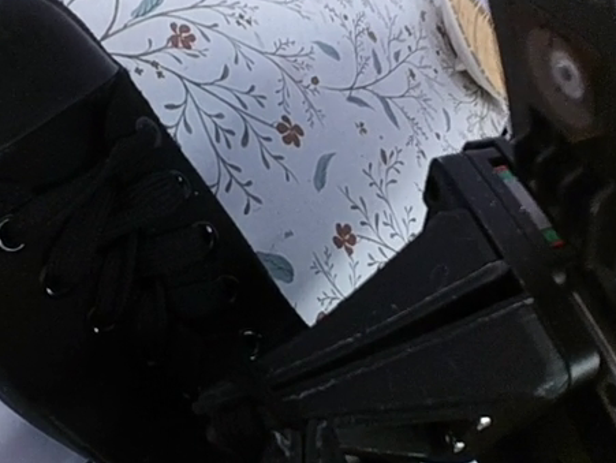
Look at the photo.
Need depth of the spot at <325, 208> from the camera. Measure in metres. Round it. The depth is 0.24 m.
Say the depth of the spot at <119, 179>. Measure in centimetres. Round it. That's 11 cm.
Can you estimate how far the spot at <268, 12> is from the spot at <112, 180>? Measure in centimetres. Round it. The distance is about 18 cm.
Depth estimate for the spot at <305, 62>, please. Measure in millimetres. Roughly 260 mm from the viewpoint.
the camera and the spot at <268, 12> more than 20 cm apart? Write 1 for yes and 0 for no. 1
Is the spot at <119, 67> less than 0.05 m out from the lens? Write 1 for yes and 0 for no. 0
